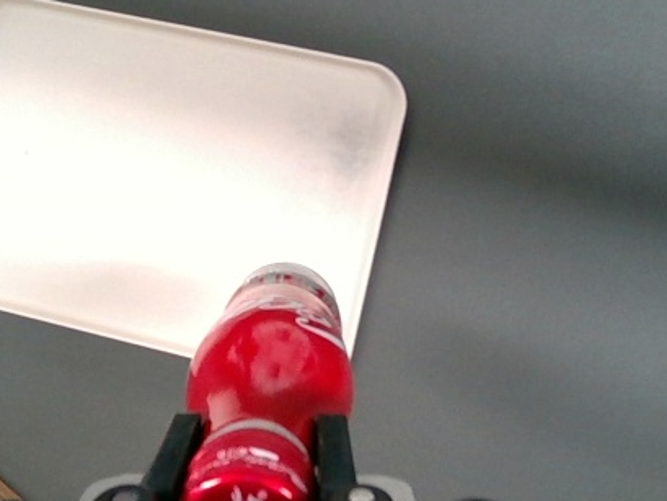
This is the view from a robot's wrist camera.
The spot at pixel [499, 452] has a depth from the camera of 20.8 in.
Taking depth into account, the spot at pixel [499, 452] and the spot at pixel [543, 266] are 6.2 in apart.
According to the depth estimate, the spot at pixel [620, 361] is 20.4 in from the camera.
